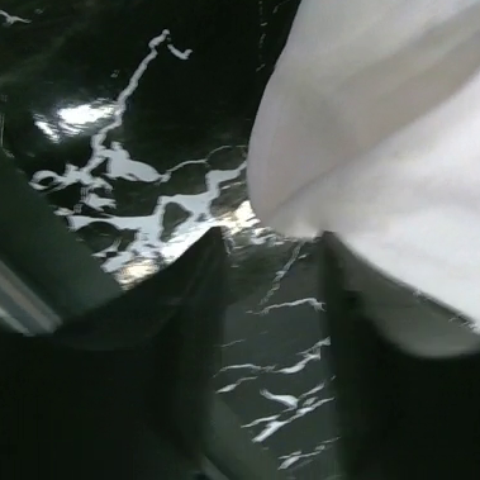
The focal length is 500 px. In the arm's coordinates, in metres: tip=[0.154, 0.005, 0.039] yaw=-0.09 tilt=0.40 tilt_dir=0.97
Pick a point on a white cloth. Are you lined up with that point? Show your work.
White cloth: at (469, 115)
Spot straight below the gripper: (255, 196)
Error right in the image ≈ 0.071 m
Error up in the image ≈ 0.029 m
Image right, in the arm's axes = (cos(yaw), sin(yaw)) = (cos(-0.09), sin(-0.09)) = (0.996, -0.090)
Image up, in the arm's axes = (-sin(yaw), cos(yaw)) = (0.090, 0.996)
Move = error right × image right + error up × image up = 0.071 × (0.996, -0.090) + 0.029 × (0.090, 0.996) = (0.073, 0.022) m
Target = tip + move = (0.154, 0.005) + (0.073, 0.022) = (0.227, 0.027) m
Distance to move = √(0.073² + 0.022²) = 0.076 m
Lined up (within 0.02 m)? 0.076 ≥ 0.02, so no
